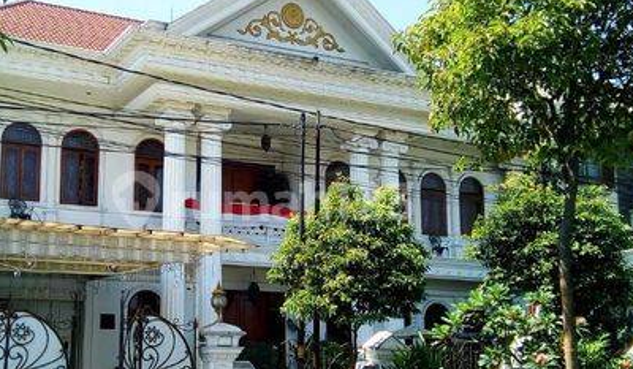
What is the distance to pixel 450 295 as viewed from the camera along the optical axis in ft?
84.7

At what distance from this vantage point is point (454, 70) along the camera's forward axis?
756 centimetres

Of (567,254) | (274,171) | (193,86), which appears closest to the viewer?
(567,254)

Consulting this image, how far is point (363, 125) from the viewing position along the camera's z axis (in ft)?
70.3

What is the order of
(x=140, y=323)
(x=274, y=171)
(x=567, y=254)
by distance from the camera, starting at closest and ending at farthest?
1. (x=567, y=254)
2. (x=140, y=323)
3. (x=274, y=171)

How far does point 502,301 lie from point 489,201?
409 inches

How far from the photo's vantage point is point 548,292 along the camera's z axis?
650 inches

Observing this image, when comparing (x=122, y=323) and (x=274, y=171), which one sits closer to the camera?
(x=122, y=323)

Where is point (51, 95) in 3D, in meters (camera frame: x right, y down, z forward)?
(-5.65, -1.89, 19.86)

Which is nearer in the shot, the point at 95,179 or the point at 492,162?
the point at 492,162

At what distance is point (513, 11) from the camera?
744 centimetres

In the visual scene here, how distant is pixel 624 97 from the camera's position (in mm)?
7621

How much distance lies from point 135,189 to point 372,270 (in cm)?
838

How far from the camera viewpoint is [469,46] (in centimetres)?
739

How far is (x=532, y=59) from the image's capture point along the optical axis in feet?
23.8

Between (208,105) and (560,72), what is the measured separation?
13.3 m

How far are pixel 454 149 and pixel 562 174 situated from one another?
57.7 feet

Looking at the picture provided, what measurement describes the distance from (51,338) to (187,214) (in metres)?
6.93

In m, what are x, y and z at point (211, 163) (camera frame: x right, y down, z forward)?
(-2.24, -0.44, 19.99)

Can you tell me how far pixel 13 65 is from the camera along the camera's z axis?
19.0m

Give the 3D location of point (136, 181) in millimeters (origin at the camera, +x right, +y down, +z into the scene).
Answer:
(-4064, -73, 21166)

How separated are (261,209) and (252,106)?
3.07 metres

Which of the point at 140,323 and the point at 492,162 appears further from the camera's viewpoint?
the point at 140,323
